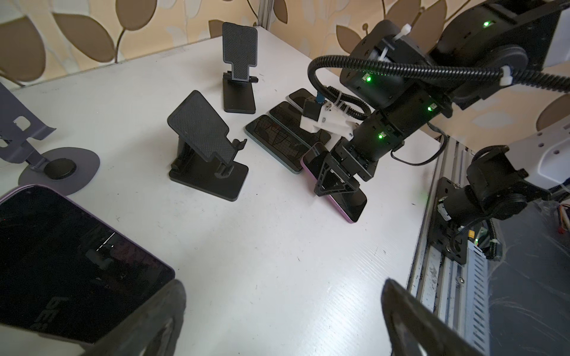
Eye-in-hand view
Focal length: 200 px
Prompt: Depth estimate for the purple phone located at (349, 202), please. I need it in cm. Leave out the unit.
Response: 37.1

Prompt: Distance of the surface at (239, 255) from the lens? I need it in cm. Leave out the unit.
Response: 28.5

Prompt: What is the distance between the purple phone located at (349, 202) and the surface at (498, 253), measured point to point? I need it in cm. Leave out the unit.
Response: 32.4

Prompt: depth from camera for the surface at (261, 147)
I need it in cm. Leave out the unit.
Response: 40.7

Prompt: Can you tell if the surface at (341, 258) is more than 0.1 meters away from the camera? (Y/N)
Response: Y

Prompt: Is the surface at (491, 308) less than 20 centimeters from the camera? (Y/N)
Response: N

